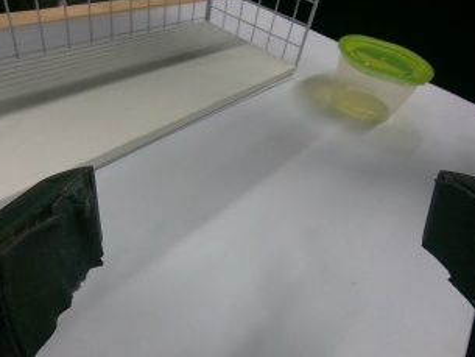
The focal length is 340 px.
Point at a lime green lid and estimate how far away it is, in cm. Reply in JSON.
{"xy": [377, 56], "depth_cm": 37.8}
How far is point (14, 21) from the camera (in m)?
0.393
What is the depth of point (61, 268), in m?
0.075
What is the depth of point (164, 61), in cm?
35.9
